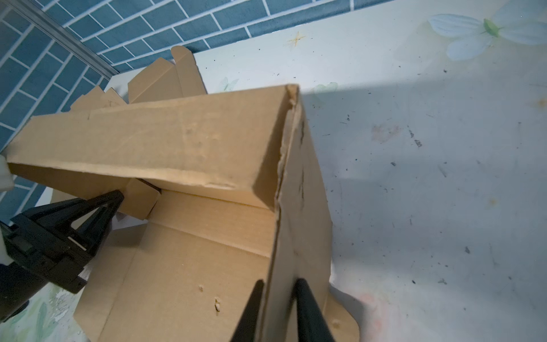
Does pixel (x=355, y=262) sit beyond the 90 mm mark from the camera?
Yes
How far does the camera sit from pixel (x=210, y=220) (mm)? A rough figure will do. Reply in plain English.
The distance between the camera and pixel (x=210, y=220) comes out to 260 mm.
Now find how far pixel (x=210, y=220) is from the folded back wall located at (x=192, y=142). Use mm. A rough figure will do. Reply in plain English.
The folded back wall located at (x=192, y=142) and pixel (x=210, y=220) sit about 197 mm from each other.
Kindly provide the distance between pixel (x=389, y=126) and pixel (x=228, y=173). Use mm. A rough figure will do. Reply in plain English.
Taking depth into account, pixel (x=389, y=126) and pixel (x=228, y=173) are 220 mm apart.
What distance separates the folded back wall located at (x=192, y=142) from the camera (mm)? A rough figure will do. Reply in plain English.
The picture puts the folded back wall located at (x=192, y=142) at a depth of 83 mm.
What is the Euclidean distance between pixel (x=405, y=297) and pixel (x=154, y=18) (mm)? A rough figure will do. Reply in plain English.
The distance from pixel (x=405, y=297) to pixel (x=154, y=18) is 666 mm.
Which is nearer to us in this shot, pixel (x=405, y=297) or pixel (x=228, y=173)? Reply in plain English.
Of pixel (x=228, y=173) and pixel (x=405, y=297), the one nearer the lens is pixel (x=228, y=173).
